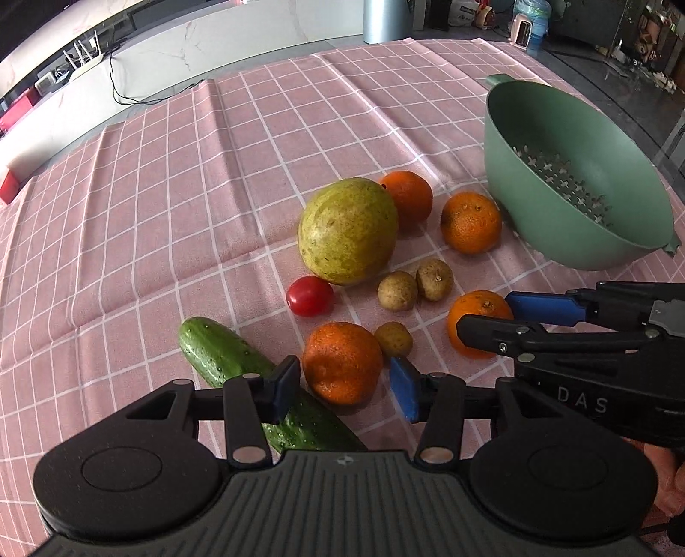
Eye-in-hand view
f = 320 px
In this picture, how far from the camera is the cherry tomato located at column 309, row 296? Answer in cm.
Depth: 19.2 cm.
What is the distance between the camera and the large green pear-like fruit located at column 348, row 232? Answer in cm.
Looks like 17.3 cm.
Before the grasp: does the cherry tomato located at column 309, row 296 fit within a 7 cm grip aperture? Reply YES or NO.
YES
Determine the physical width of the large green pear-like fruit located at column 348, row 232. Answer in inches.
I'd estimate 2.4 in.
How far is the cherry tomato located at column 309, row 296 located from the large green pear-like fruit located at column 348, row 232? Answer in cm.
That's roughly 4.6 cm.
